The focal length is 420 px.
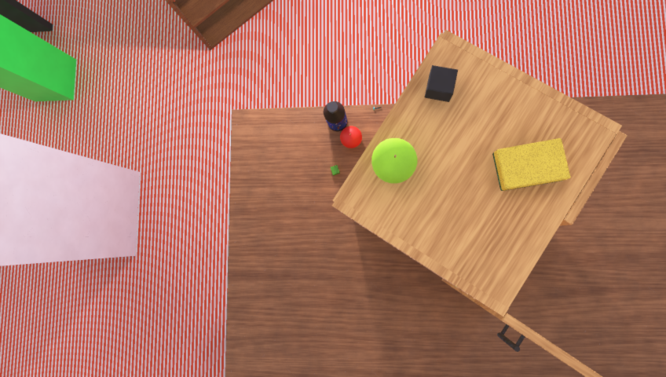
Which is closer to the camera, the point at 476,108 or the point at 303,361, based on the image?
the point at 476,108

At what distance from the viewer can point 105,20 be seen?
2351 millimetres

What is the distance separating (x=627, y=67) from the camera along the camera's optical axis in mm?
2023

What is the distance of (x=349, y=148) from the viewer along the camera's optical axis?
1.28 meters

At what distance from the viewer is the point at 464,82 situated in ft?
2.22

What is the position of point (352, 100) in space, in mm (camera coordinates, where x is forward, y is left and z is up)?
(2148, -98, 449)

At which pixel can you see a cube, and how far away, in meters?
(440, 83), 0.640 meters

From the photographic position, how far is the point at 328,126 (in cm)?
130.6

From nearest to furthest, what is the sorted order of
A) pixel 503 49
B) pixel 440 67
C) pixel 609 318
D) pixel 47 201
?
pixel 440 67, pixel 609 318, pixel 47 201, pixel 503 49

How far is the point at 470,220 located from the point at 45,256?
1.61m

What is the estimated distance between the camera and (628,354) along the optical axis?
1.16 meters

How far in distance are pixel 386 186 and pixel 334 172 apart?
0.62 m

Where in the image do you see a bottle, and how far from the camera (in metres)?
[335,115], 1.194 metres

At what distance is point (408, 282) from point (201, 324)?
4.222 feet

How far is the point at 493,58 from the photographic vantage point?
2.216 ft

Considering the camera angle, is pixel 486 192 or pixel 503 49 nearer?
pixel 486 192

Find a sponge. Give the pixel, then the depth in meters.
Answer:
(531,164), 0.625 meters

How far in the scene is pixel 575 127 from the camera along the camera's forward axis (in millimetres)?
650

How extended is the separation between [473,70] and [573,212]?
0.876 ft

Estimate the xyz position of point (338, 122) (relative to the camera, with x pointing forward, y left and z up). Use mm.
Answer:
(1222, -17, 192)
